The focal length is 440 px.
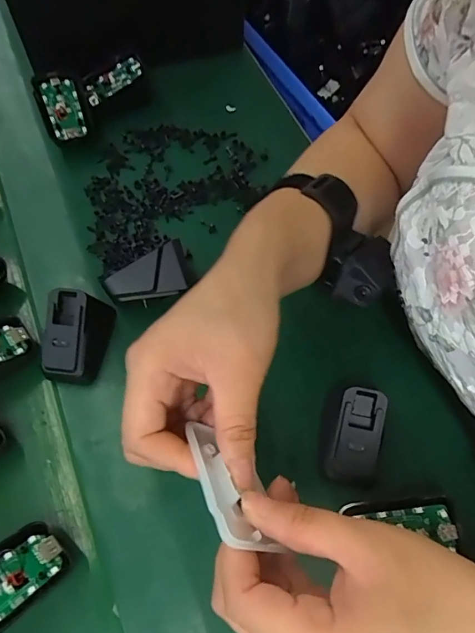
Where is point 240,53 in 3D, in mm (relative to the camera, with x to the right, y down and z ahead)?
(4, -290, 533)

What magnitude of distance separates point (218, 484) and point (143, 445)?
3.9 cm

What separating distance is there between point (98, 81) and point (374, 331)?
37.4 centimetres

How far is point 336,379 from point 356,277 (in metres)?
0.088

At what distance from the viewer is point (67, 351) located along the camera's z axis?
1.044ft

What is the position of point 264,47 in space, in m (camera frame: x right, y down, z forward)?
(0.031, -0.295, 0.529)

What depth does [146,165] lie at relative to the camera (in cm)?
44.6

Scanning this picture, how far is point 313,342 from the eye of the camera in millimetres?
328

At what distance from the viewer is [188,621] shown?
0.830 ft

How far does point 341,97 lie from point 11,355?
0.528 m

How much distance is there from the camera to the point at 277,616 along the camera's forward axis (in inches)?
5.88

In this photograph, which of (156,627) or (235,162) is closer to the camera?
(156,627)

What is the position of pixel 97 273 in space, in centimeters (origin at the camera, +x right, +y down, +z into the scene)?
(-11.8, -3.4, 38.1)

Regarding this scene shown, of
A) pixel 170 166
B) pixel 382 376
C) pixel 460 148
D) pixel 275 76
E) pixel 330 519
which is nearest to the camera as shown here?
pixel 330 519

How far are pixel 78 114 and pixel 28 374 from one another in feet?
0.850

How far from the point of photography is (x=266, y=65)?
54.6 cm

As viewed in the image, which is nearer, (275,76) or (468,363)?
(468,363)

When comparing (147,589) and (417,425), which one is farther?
(417,425)

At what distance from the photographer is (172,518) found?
0.950ft

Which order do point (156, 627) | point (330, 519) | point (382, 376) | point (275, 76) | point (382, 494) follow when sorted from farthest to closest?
point (275, 76) → point (382, 376) → point (382, 494) → point (156, 627) → point (330, 519)

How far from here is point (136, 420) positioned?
0.637 ft

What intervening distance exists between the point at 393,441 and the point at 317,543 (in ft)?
0.524

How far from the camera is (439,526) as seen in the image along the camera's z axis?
251mm
